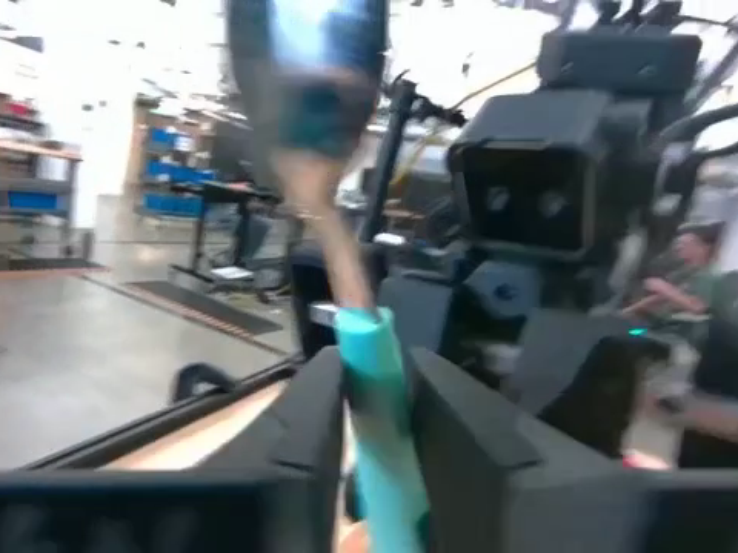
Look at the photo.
From where the picture was taken, the point at (283, 317) is about 418 centimetres away.
Between the point at (359, 370) and the point at (223, 351), the one closer to the camera is the point at (359, 370).
Checking the point at (583, 192) against the point at (435, 460), the one with less depth is the point at (435, 460).
Between the point at (25, 406) and the point at (168, 34), the more distant from the lens is the point at (168, 34).
